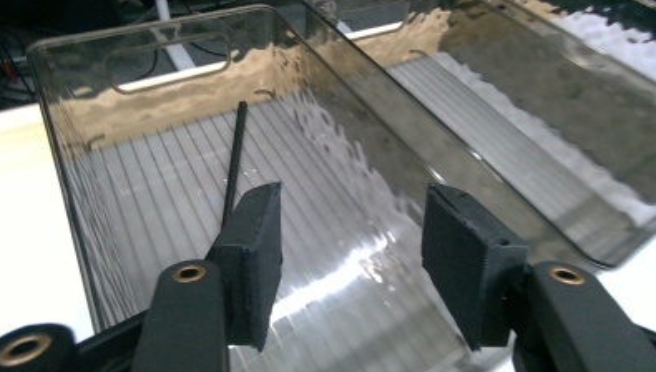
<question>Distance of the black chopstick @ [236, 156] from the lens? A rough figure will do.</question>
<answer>I'd say 26 cm.</answer>
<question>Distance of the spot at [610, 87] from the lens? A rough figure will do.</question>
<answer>I'd say 26 cm.</answer>
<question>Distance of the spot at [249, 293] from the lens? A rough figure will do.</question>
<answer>I'd say 7 cm.</answer>
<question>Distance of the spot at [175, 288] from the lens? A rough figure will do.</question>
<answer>I'd say 6 cm.</answer>
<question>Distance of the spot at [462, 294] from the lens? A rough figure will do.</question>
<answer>I'd say 8 cm.</answer>
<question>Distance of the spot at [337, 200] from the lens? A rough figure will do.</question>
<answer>I'd say 25 cm.</answer>
